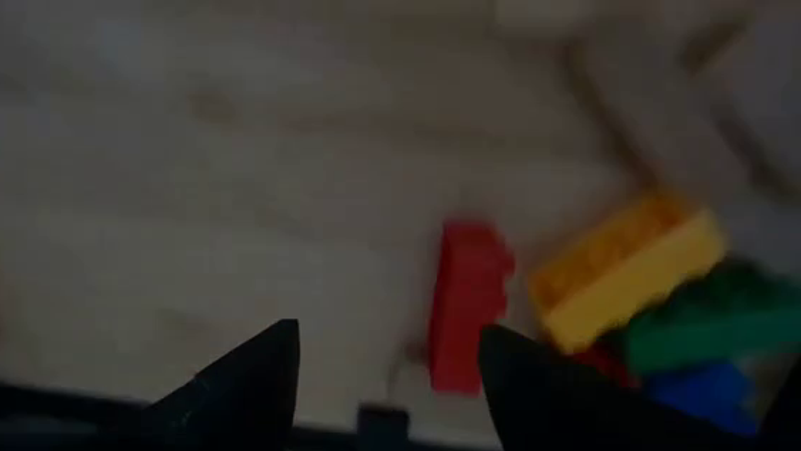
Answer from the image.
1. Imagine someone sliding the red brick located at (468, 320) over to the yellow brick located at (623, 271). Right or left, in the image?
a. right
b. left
a. right
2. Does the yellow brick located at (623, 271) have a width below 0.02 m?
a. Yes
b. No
b. No
